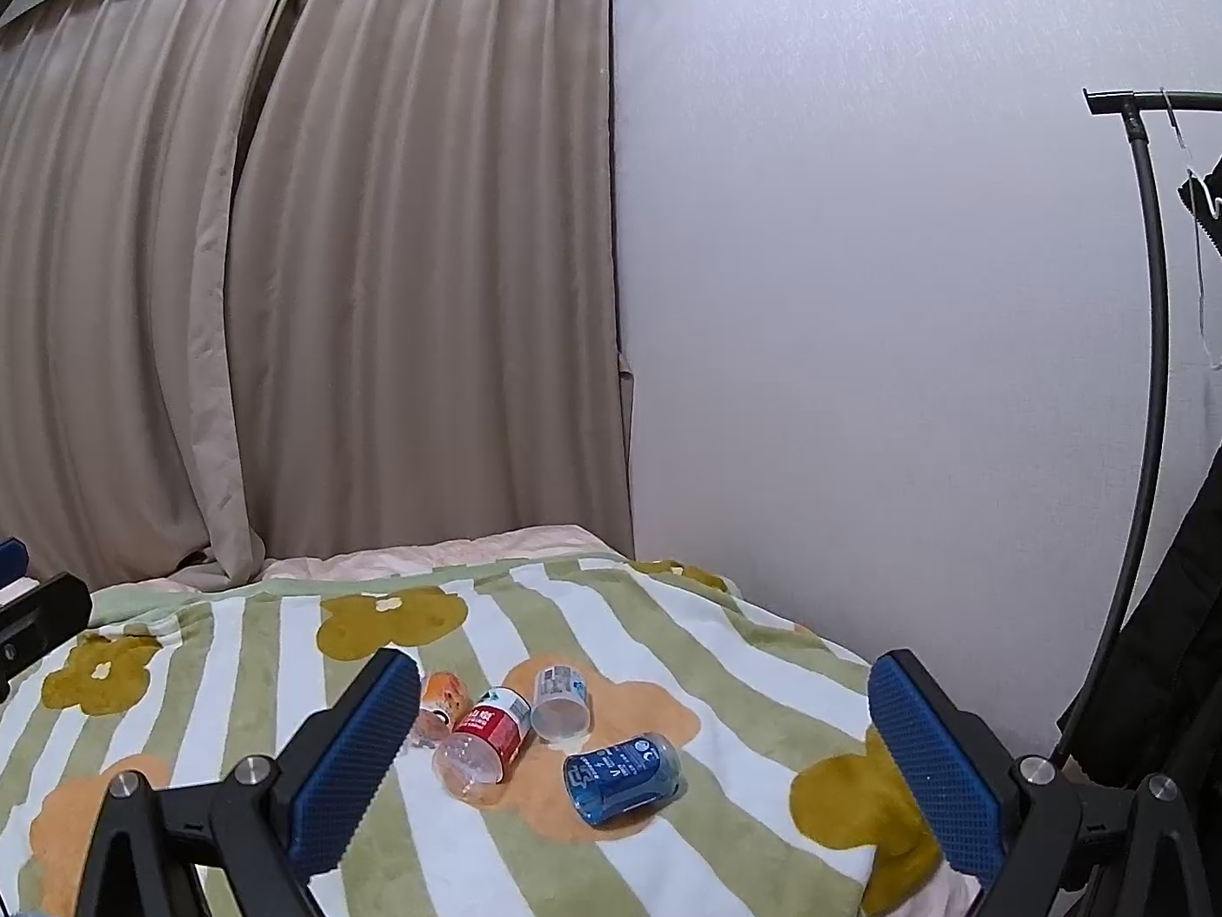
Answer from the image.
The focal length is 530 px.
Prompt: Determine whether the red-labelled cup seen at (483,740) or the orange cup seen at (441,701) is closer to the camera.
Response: The red-labelled cup

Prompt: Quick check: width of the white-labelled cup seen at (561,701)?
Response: 57 millimetres

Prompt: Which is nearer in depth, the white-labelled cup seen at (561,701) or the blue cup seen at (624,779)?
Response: The blue cup

